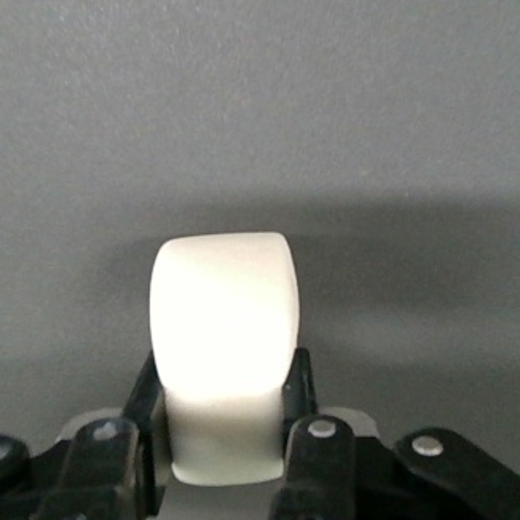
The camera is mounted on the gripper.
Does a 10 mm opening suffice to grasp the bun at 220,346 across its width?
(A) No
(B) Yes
(A)

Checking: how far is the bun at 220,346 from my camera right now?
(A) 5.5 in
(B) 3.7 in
(A)

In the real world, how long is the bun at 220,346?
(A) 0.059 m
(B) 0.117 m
(A)

